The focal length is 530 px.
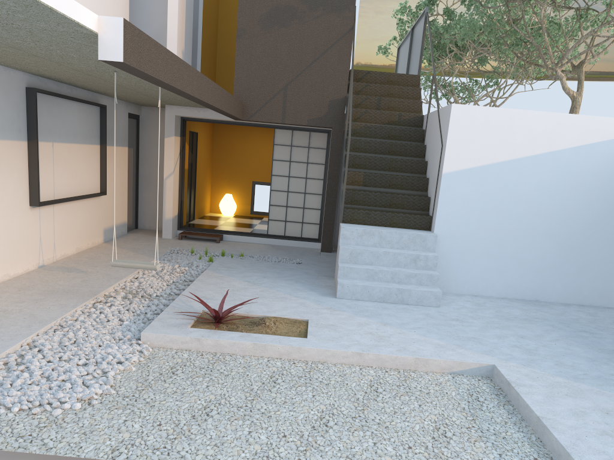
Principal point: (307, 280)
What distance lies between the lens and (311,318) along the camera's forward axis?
508 cm

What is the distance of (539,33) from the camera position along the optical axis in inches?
350

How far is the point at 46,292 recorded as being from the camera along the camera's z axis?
5368 millimetres

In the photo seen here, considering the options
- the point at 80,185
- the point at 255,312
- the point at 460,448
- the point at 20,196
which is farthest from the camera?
the point at 80,185

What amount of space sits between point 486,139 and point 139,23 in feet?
20.8

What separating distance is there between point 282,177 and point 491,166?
3.97m

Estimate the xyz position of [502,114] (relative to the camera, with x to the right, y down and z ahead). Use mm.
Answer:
(2261, -1917, 6133)

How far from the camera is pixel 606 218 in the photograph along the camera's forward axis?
20.9ft

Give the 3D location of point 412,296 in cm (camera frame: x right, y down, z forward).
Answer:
(117, 18, 587)

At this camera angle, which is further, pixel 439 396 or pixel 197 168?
pixel 197 168

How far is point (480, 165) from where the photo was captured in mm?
6266

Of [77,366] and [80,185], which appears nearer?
[77,366]

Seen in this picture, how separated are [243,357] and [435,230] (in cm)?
326

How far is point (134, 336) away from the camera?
4.45m

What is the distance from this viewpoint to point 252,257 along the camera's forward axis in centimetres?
821

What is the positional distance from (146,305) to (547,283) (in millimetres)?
4774

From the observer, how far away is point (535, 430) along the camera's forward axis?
3.45m

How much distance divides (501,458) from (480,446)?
0.15 metres

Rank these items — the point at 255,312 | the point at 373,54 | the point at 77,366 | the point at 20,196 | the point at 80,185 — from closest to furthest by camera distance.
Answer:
1. the point at 77,366
2. the point at 255,312
3. the point at 20,196
4. the point at 80,185
5. the point at 373,54

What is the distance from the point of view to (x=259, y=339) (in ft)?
14.4

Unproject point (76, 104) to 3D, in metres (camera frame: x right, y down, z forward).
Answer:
(-2.99, -2.28, 6.87)

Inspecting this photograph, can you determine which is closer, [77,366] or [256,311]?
[77,366]

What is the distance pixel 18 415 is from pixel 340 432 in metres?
1.90
